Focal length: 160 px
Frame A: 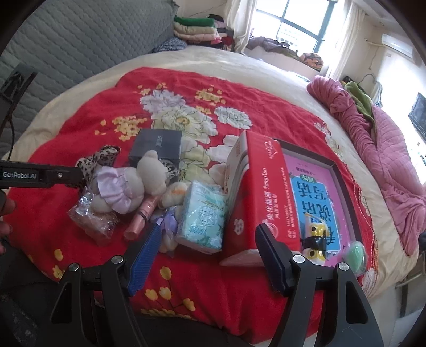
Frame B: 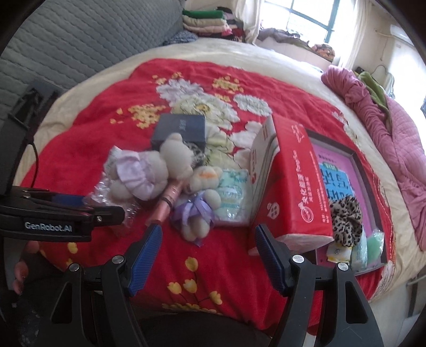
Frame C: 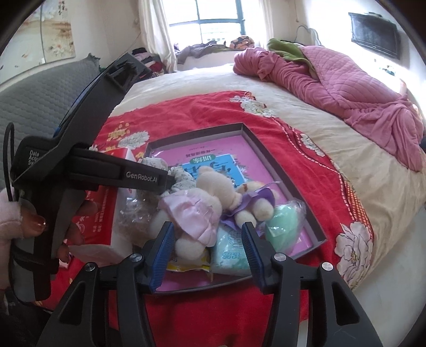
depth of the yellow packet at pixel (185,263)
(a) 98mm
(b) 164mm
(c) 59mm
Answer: b
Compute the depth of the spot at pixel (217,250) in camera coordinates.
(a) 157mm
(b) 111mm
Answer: a
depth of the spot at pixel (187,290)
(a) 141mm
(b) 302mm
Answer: a
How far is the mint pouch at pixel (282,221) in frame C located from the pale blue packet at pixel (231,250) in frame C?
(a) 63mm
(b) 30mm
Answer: a
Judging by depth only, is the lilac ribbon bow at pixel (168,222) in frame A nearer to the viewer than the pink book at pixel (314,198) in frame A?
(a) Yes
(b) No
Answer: a
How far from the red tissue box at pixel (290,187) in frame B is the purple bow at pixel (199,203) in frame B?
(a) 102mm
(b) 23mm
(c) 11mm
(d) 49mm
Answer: a
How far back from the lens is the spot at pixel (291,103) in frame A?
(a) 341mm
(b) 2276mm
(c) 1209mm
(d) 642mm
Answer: d
